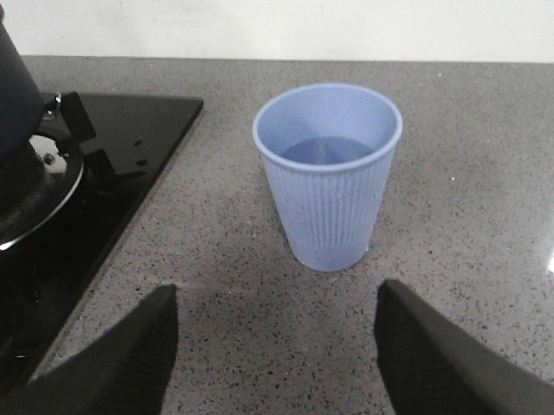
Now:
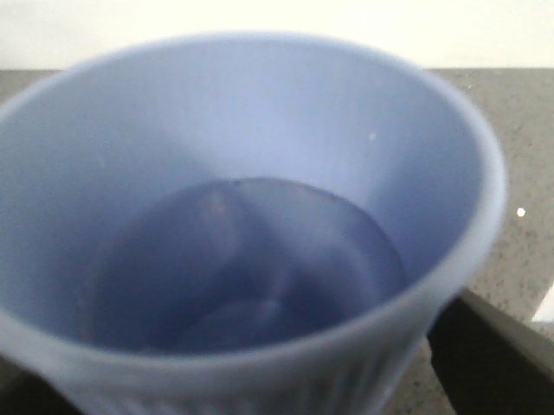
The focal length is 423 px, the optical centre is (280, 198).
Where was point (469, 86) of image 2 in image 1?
[493, 72]
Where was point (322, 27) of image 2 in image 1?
[392, 29]
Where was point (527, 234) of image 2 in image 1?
[493, 165]
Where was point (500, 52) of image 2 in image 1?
[523, 47]
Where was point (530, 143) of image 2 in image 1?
[520, 114]
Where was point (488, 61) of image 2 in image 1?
[514, 54]
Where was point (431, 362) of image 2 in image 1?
on the gripper
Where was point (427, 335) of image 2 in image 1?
on the gripper
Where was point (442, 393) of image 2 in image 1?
on the gripper
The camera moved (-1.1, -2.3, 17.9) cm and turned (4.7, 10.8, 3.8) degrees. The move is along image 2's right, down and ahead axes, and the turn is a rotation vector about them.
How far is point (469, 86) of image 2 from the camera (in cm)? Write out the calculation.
Same point in image 1: (493, 72)
Lens distortion: small
Corrected for the turn = (493, 72) rotated by (-4.7, -10.8, -3.8) degrees = (391, 106)
Parallax in x = 391 - 469 = -78 px
Pixels from centre = 391 - 280 = 111 px
Depth = (focal length * move right - pixels from centre * move ahead) / parallax = (423 * (-1.1) - 111 * 17.9) / (-78) = (-465.3 - 1986.9) / (-78) = -2452.2 / (-78) = 31.4 cm
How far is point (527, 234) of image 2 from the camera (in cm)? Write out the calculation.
Same point in image 1: (493, 165)
Lens distortion: small
Corrected for the turn = (493, 165) rotated by (-4.7, -10.8, -3.8) degrees = (399, 190)
Parallax in x = 399 - 527 = -128 px
Pixels from centre = 399 - 280 = 119 px
Depth = (focal length * move right - pixels from centre * move ahead) / parallax = (423 * (-1.1) - 119 * 17.9) / (-128) = (-465.3 - 2130.1) / (-128) = -2595.4 / (-128) = 20.3 cm
